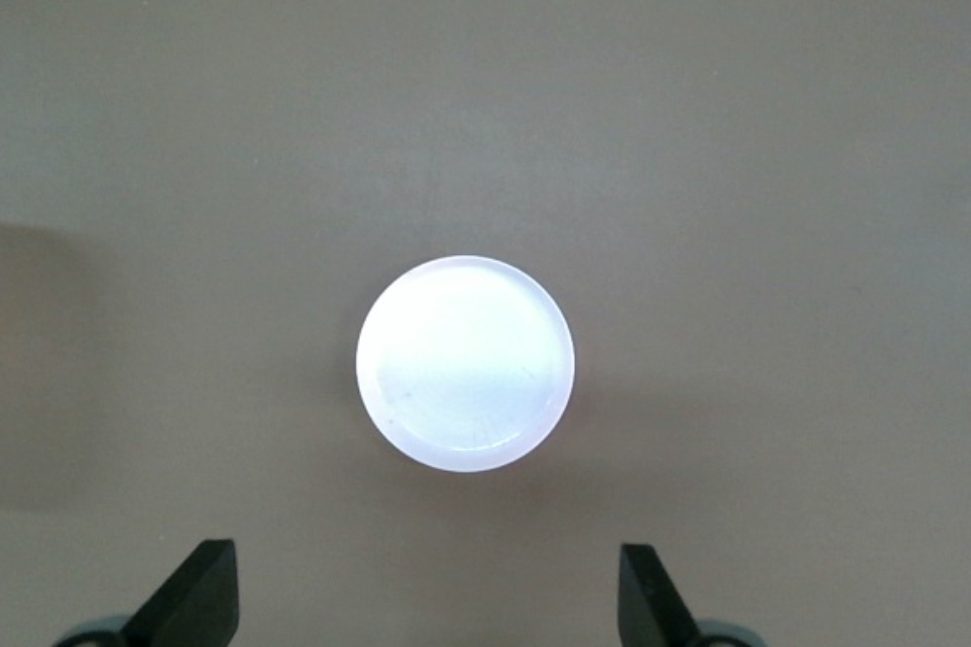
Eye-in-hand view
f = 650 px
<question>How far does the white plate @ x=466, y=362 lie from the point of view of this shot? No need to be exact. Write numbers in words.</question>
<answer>fifty-seven centimetres</answer>
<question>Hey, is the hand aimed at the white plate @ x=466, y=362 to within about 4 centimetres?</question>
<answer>yes</answer>
